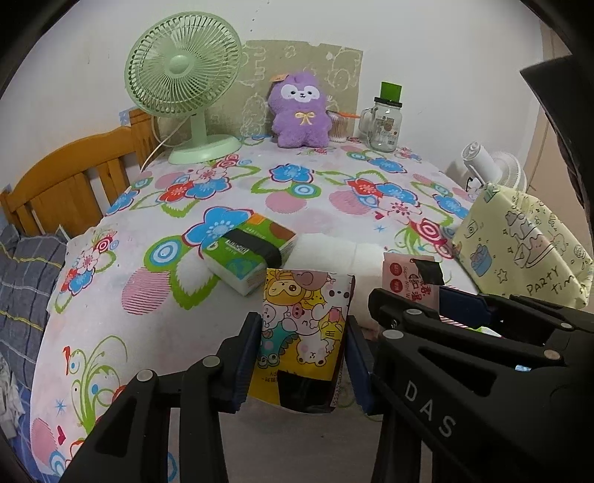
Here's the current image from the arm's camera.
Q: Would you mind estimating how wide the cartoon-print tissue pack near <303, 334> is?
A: around 40 millimetres
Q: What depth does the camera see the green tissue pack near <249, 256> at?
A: around 182 millimetres
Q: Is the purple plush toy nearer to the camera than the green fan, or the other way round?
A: the green fan
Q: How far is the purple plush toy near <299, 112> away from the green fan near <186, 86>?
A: around 251 millimetres
